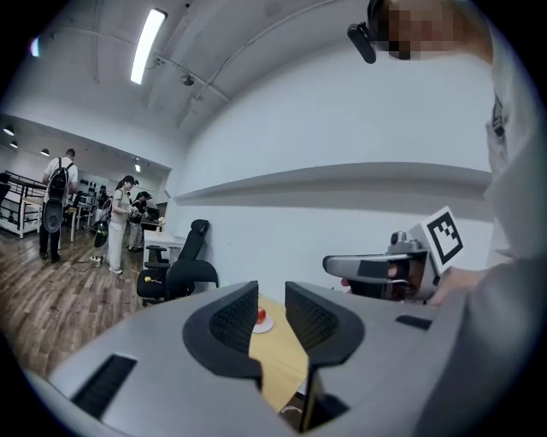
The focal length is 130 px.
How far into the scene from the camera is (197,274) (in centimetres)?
99.5

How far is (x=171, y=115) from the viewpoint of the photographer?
2.093 meters

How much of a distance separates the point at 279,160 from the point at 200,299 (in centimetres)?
74.6

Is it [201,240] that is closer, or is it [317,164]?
[317,164]

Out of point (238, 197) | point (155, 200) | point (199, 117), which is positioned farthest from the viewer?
point (155, 200)

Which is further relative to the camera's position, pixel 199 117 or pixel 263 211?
pixel 199 117

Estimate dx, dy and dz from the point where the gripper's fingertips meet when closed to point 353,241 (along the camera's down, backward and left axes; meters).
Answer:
(0.059, -0.445, -0.372)

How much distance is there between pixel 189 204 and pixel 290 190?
1993 mm

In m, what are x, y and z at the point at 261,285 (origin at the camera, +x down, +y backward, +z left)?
(0.459, -0.820, 0.080)

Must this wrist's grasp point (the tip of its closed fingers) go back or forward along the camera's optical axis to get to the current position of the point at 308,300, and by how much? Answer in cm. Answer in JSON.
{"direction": "back", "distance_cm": 3.0}

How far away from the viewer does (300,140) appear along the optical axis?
64.7 centimetres

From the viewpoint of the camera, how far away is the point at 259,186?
991mm

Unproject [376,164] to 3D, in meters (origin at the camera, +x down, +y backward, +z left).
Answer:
(-0.218, -0.415, -0.412)

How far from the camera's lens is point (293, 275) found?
70.4 cm

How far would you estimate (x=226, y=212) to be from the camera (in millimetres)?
1224

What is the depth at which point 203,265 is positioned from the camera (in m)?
1.073

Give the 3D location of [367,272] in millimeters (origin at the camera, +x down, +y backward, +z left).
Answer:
(65, -127, -112)

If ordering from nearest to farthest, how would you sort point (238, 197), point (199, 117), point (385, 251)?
point (385, 251)
point (238, 197)
point (199, 117)

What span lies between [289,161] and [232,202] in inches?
28.62

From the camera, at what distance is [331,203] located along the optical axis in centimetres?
65.2

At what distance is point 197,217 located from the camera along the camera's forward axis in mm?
1688

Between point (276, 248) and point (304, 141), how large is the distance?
2.151ft

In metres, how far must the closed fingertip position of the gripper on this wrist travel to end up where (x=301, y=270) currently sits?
0.638

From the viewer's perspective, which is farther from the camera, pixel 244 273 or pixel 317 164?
pixel 244 273

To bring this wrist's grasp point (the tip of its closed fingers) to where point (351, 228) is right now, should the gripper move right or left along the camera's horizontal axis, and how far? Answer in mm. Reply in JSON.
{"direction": "right", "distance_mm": 370}

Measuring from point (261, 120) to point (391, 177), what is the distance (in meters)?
1.011

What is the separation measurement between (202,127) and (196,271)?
300.3 cm
